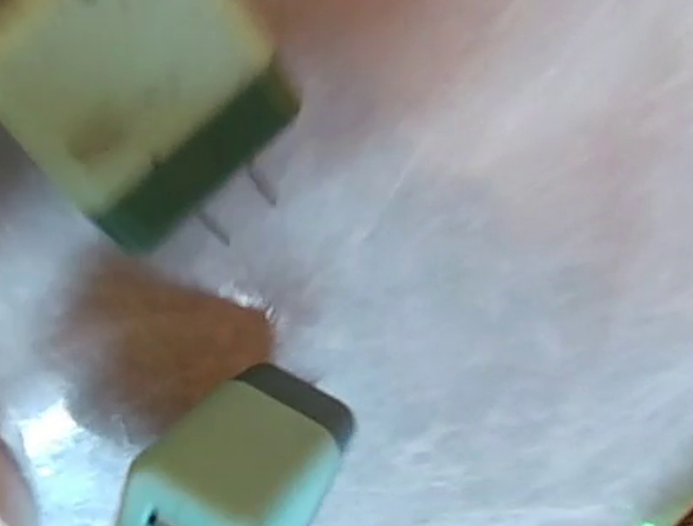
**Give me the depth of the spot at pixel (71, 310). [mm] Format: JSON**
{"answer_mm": 134}

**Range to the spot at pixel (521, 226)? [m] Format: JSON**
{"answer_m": 0.179}

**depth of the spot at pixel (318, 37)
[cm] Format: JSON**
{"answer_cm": 13.6}

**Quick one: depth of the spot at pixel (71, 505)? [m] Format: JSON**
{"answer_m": 0.150}

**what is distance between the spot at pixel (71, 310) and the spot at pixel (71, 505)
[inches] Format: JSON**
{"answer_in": 2.0}

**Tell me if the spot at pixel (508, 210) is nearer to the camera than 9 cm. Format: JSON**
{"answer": false}

